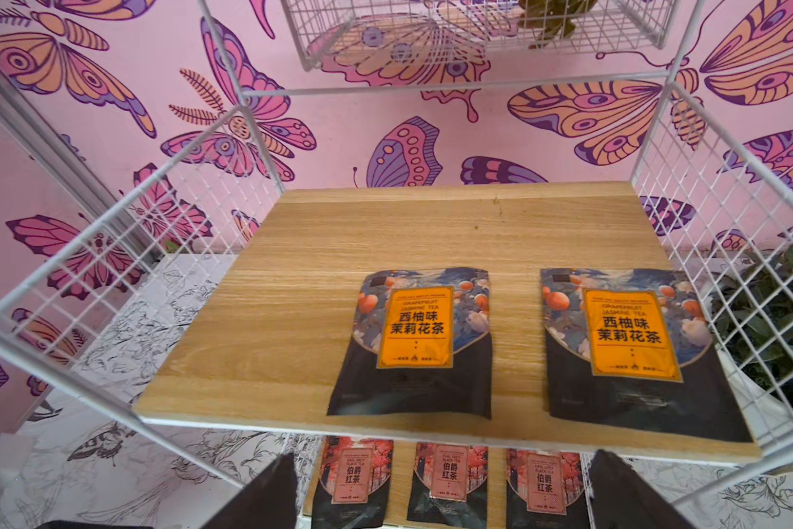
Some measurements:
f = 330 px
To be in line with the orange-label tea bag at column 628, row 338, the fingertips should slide nine centimetres right.
